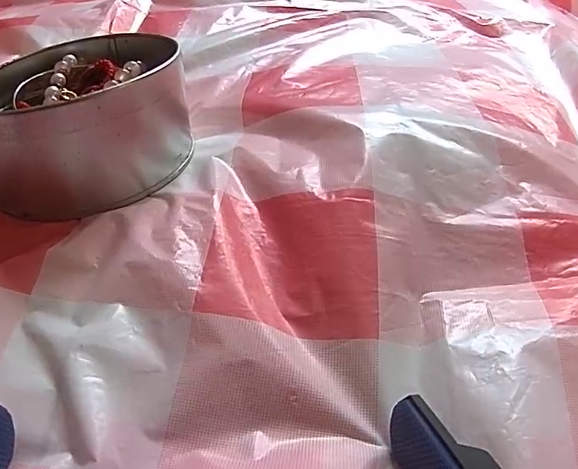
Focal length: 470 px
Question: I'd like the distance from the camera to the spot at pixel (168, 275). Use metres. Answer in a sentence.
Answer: The camera sees the spot at pixel (168, 275) at a depth of 0.142 metres.

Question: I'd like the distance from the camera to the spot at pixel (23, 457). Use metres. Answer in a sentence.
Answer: The spot at pixel (23, 457) is at a depth of 0.095 metres.

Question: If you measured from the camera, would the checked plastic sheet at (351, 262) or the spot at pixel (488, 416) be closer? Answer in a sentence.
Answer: When the checked plastic sheet at (351, 262) and the spot at pixel (488, 416) are compared by distance to the camera, the closer is the spot at pixel (488, 416).

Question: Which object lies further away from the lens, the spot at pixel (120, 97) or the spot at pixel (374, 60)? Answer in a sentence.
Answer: Given the spot at pixel (120, 97) and the spot at pixel (374, 60), the farther one from the lens is the spot at pixel (374, 60).

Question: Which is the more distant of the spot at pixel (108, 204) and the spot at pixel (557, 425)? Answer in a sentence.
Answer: Of the spot at pixel (108, 204) and the spot at pixel (557, 425), the one farther from the camera is the spot at pixel (108, 204).

